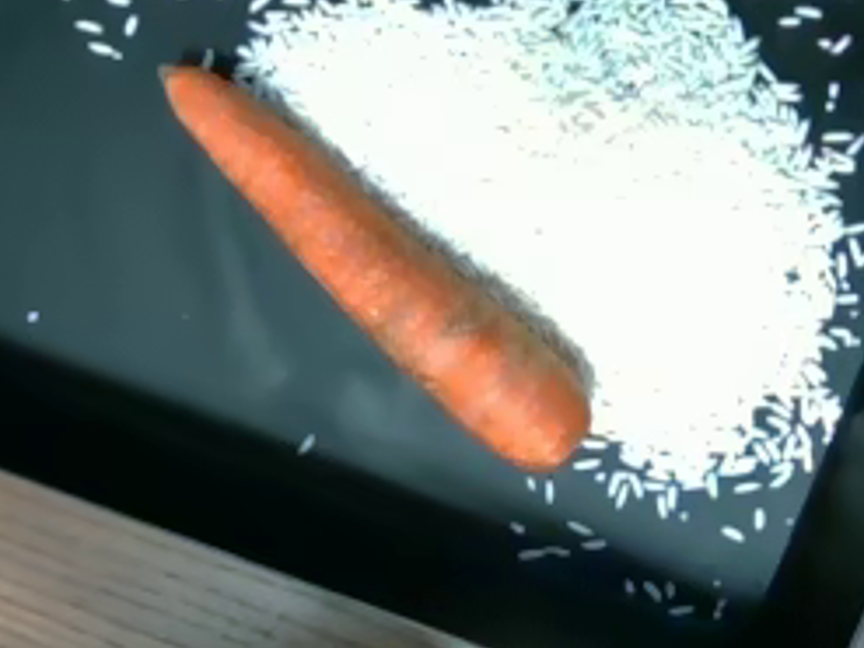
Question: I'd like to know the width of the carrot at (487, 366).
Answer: 2.5cm

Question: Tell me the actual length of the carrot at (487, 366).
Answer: 13.6cm

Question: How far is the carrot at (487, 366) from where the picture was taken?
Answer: 26.7cm

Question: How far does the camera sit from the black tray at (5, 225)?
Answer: 29.9cm

